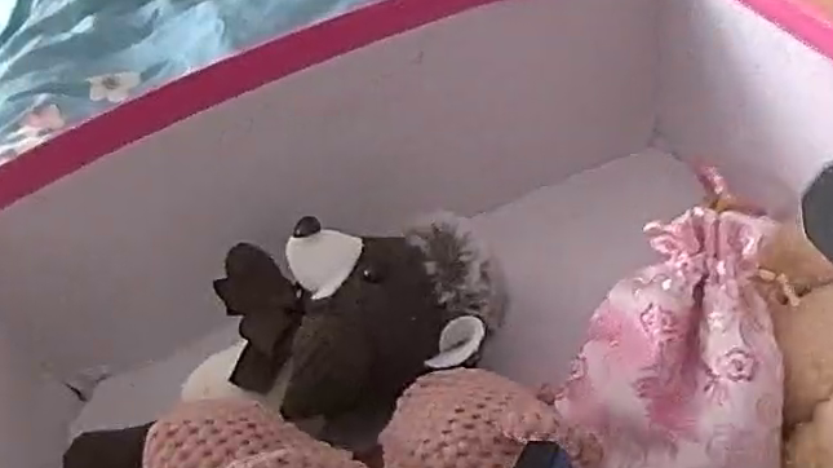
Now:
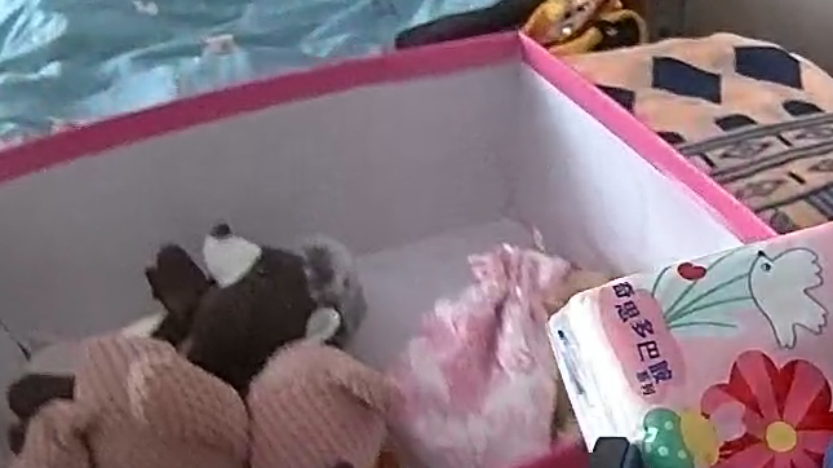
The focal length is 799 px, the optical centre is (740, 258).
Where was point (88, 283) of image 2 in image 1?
[144, 298]
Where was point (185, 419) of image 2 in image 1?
out of view
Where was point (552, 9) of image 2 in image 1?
out of view
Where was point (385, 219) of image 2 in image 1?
[507, 167]
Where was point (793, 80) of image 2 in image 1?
out of view
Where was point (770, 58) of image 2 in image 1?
out of view
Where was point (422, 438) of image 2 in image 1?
out of view
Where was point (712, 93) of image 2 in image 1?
out of view
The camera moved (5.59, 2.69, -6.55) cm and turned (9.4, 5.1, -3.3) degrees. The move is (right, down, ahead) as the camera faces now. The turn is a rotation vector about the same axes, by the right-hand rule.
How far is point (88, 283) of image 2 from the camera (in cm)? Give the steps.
Match in image 1: (144, 298)
Lens distortion: too large to triangulate
Depth by eye ≈ 27.0 cm
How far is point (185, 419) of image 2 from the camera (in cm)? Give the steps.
Match in image 1: out of view, so can't triangulate
Depth by eye ≈ 18.7 cm
